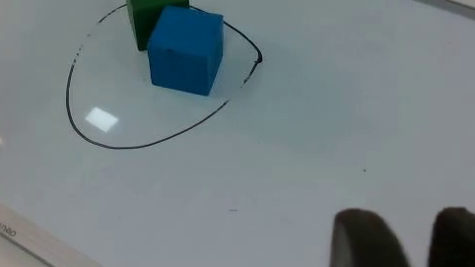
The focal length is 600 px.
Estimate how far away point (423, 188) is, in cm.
42.8
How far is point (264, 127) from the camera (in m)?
0.471
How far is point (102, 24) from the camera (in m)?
0.564
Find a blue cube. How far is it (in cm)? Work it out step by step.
Position in the image: (184, 47)
Endpoints: (177, 88), (193, 10)
Apparent span = √((193 - 177)² + (88 - 10)²) = 80 px
True span ≈ 6.5 cm
Distance from the camera = focal length × true span / apparent span = 600 × 6.5 / 80 = 48.8 cm
